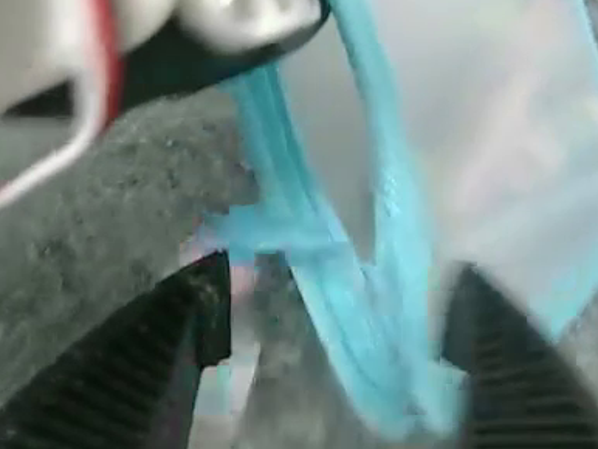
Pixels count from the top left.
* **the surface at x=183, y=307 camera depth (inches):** 4.4
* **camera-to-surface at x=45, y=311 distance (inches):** 9.2
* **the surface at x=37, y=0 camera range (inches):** 3.1
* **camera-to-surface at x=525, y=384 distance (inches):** 3.9
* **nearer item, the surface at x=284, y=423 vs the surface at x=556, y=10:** surface at x=284, y=423
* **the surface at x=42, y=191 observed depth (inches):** 9.3
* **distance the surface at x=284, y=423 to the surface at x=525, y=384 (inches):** 6.6
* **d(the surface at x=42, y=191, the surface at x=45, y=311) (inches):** 1.6
